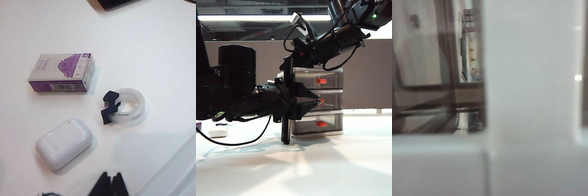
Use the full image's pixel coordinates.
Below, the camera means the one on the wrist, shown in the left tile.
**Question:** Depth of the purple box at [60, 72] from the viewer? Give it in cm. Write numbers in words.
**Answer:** Thirty-six centimetres.

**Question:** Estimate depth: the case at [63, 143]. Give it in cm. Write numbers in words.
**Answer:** Twenty-nine centimetres.

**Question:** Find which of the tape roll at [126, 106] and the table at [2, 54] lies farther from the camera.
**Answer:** The table.

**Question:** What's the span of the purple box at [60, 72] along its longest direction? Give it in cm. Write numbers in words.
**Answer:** Eight centimetres.

